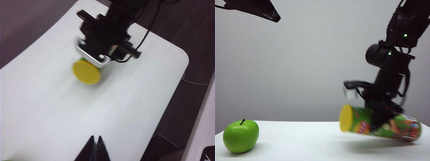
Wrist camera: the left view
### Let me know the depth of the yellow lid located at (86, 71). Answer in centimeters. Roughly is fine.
About 34 cm from the camera.

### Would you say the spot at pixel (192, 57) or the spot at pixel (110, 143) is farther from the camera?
Farther: the spot at pixel (192, 57)

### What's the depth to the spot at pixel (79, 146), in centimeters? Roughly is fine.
Depth: 36 cm.

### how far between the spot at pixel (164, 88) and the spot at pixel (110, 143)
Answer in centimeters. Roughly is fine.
Roughly 22 cm in a straight line.

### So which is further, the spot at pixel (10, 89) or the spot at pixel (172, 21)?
The more distant is the spot at pixel (172, 21).

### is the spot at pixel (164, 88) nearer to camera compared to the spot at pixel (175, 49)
Yep.

